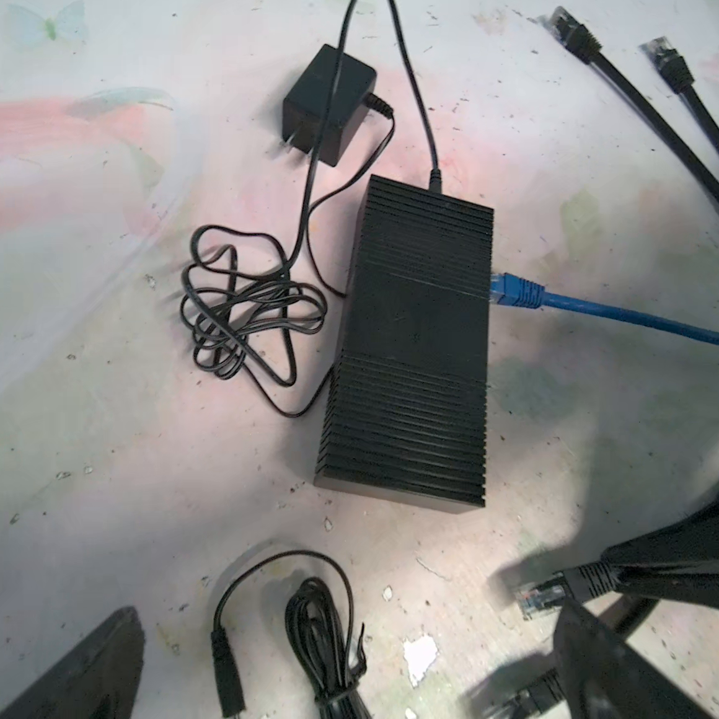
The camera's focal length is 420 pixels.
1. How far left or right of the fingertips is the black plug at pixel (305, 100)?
18 millimetres left
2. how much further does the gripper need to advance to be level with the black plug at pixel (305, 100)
roughly 197 millimetres
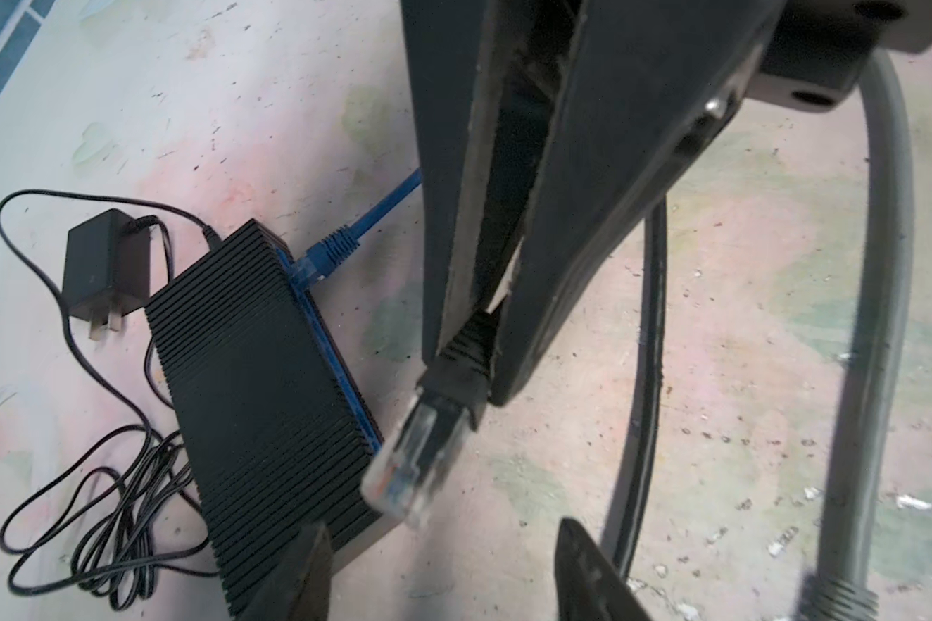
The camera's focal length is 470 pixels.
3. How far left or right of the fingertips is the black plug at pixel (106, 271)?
171 millimetres left
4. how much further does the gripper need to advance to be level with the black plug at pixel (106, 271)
roughly 162 millimetres
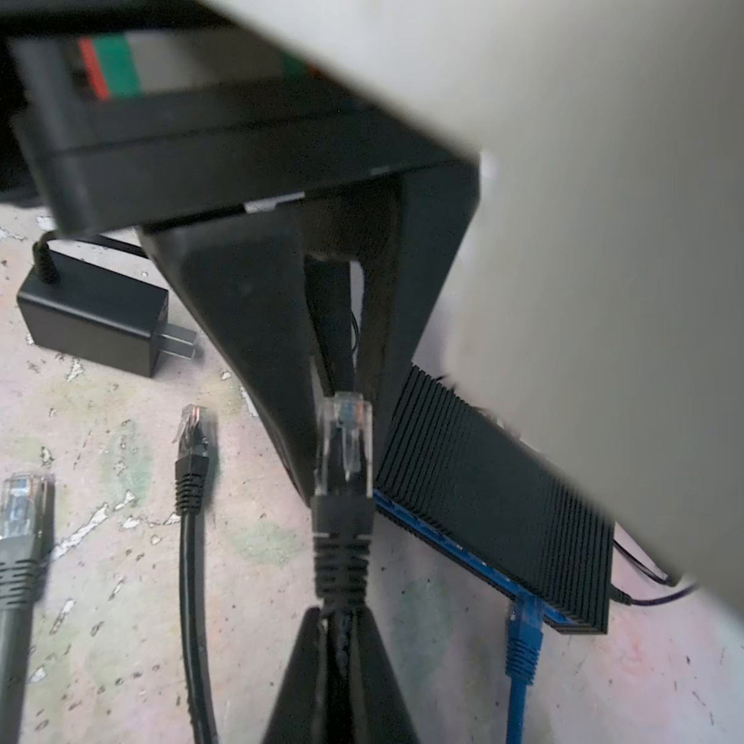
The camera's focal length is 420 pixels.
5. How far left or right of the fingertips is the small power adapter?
90 millimetres left
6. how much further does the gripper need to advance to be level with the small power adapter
roughly 97 millimetres
